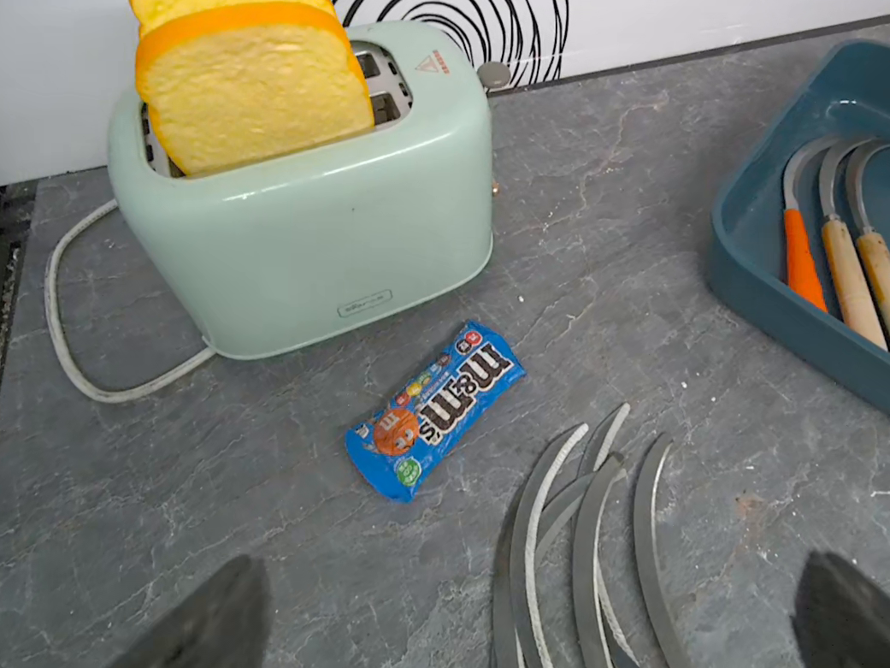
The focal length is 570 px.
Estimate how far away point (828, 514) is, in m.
0.392
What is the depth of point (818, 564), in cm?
8.9
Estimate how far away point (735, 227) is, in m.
0.518
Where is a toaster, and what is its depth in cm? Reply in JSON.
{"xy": [305, 243], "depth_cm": 34.5}
